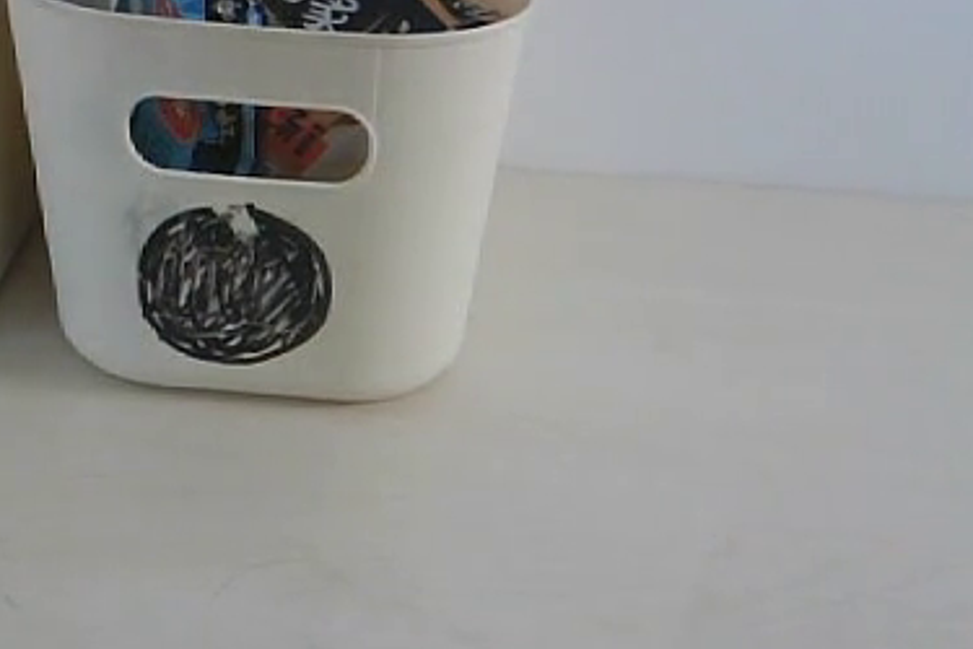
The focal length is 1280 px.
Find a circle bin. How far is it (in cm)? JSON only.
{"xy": [377, 250], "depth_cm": 43.1}
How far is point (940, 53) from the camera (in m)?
0.610
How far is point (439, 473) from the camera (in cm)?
44.7
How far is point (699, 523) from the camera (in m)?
0.432
